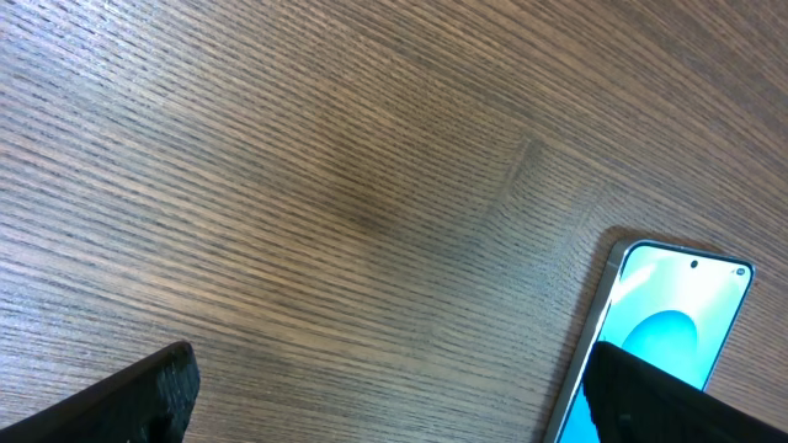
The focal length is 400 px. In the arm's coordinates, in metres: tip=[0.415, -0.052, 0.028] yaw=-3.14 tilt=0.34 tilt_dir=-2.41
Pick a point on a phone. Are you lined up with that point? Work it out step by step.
Phone: at (671, 291)
Spot straight below the gripper: (360, 295)
Error right in the image ≈ 0.126 m
Error up in the image ≈ -0.007 m
Image right, in the arm's axes = (cos(yaw), sin(yaw)) = (cos(-3.14), sin(-3.14)) = (-1.000, -0.002)
Image up, in the arm's axes = (-sin(yaw), cos(yaw)) = (0.002, -1.000)
Move = error right × image right + error up × image up = 0.126 × (-1.000, -0.002) + (-0.007) × (0.002, -1.000) = (-0.126, 0.007) m
Goal = tip + move = (0.415, -0.052) + (-0.126, 0.007) = (0.289, -0.045) m
Distance to move = √((-0.126)² + 0.007²) = 0.126 m
Lined up (within 0.02 m)? 0.126 ≥ 0.02, so no
